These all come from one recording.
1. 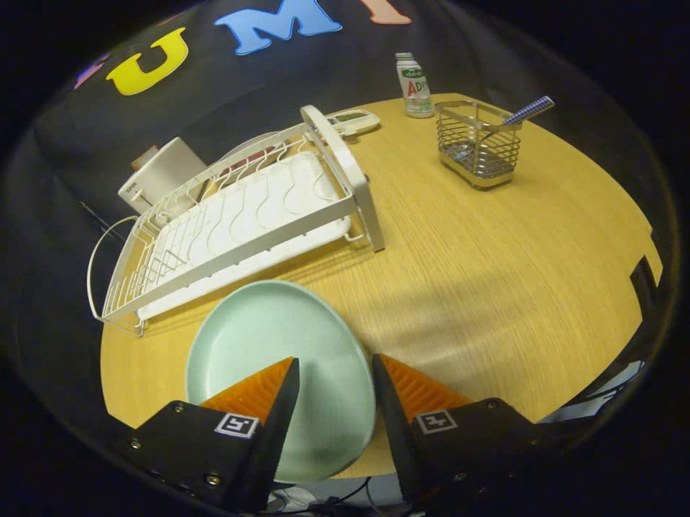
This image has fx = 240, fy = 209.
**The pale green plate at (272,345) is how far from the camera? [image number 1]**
18.3 cm

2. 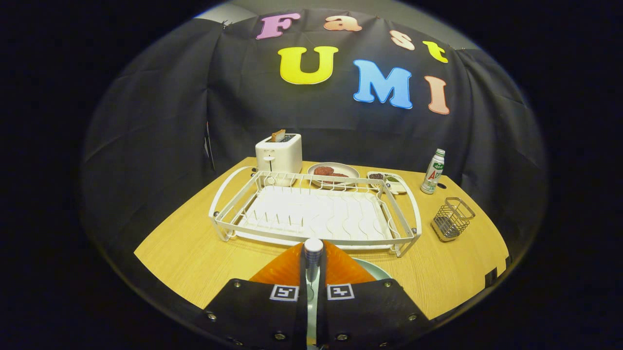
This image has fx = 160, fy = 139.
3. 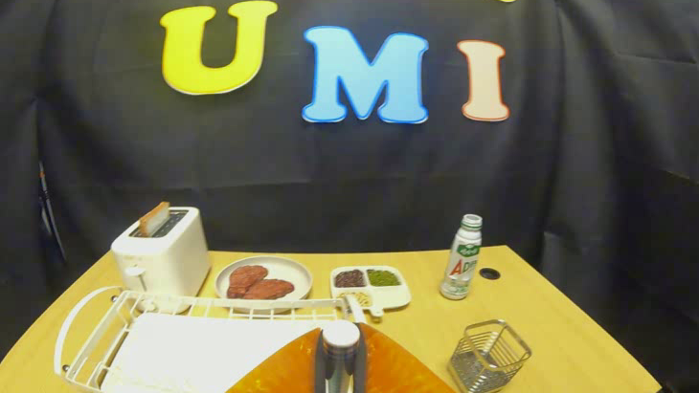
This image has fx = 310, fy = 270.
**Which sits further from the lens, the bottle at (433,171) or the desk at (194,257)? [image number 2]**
the bottle

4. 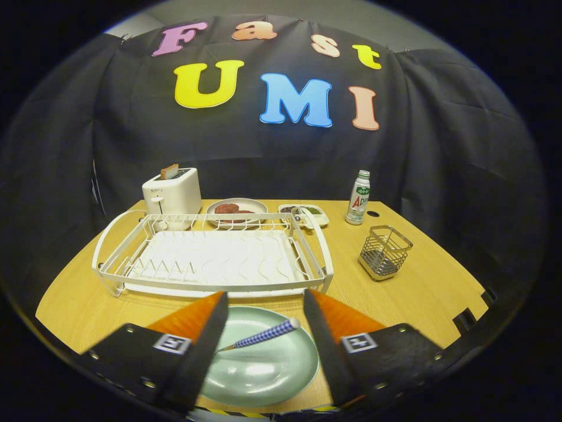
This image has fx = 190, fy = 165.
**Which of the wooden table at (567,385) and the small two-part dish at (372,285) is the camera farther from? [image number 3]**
the small two-part dish

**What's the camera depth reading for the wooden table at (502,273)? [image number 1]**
17.3 cm

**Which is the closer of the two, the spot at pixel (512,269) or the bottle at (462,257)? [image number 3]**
the bottle at (462,257)

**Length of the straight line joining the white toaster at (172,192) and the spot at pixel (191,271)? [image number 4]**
24.6 cm

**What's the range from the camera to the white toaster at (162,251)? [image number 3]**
45.2 cm

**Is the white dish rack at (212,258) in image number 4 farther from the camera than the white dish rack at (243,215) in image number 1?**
yes

